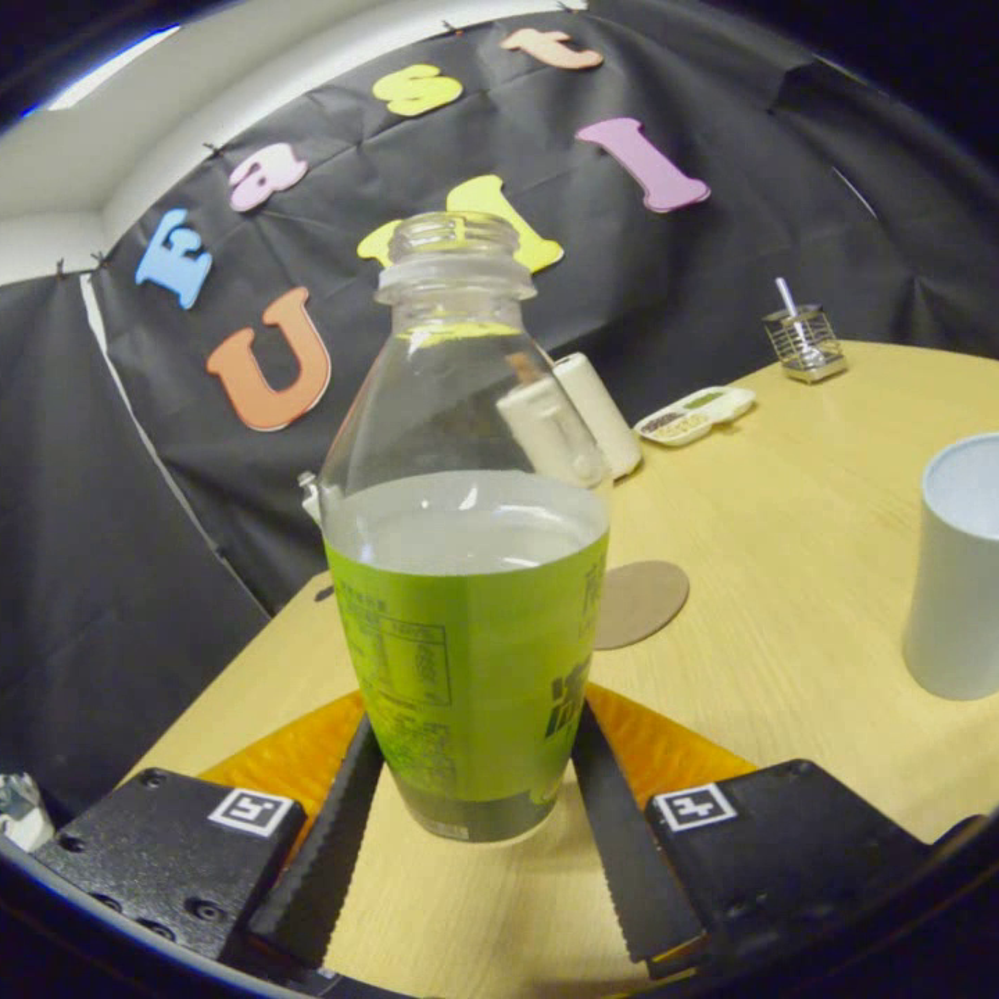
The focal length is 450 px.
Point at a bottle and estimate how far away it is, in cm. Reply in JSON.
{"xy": [464, 473], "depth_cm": 7.6}
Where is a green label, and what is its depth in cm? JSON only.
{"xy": [471, 643], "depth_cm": 7.7}
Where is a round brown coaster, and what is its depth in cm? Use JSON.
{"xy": [643, 584], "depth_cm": 31.4}
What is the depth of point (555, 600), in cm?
7.8
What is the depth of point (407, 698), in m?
0.08
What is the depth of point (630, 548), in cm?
38.2
